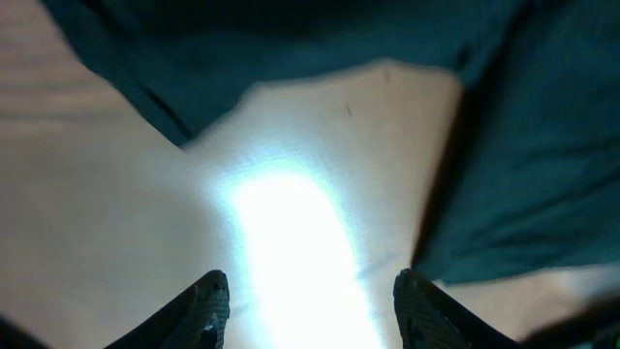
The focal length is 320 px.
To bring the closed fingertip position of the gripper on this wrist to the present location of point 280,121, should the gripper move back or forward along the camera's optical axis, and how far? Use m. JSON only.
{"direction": "forward", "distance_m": 0.131}

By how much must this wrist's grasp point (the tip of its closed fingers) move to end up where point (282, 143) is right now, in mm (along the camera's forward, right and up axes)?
(137, -22, 56)

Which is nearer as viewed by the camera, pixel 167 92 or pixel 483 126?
pixel 167 92

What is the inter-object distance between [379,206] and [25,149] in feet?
0.83

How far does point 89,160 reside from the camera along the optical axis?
207 mm

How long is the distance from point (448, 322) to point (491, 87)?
9.50 inches

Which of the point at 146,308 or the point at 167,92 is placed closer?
the point at 167,92

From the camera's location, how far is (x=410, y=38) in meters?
0.22

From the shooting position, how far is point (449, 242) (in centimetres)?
30.0

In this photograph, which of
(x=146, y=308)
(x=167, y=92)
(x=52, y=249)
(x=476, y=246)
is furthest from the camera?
(x=476, y=246)

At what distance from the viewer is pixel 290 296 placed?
0.941 ft

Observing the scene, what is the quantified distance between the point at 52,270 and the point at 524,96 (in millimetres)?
390

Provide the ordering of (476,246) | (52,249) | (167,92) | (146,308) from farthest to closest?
(476,246) > (146,308) > (52,249) > (167,92)

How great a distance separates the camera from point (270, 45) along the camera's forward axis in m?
0.20

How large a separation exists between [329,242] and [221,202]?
0.10 m

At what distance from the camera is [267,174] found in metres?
0.24

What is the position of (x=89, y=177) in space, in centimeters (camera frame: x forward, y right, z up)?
(21.1, -15.1, -0.2)

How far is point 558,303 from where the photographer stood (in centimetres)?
38.7

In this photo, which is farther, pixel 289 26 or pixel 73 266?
pixel 73 266

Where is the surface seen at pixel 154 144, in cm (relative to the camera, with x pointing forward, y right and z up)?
(21.3, -10.8, 2.0)

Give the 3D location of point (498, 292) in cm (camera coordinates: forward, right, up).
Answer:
(35.2, 20.9, -13.2)

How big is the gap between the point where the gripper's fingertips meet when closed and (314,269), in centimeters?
19.4

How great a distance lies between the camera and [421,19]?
21.8cm

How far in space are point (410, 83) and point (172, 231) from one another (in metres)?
0.21

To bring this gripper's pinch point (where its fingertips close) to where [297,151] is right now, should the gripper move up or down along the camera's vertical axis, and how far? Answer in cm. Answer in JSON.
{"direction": "up", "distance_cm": 5.1}

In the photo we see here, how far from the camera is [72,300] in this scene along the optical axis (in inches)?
9.46

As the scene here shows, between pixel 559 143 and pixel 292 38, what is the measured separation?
25.7cm
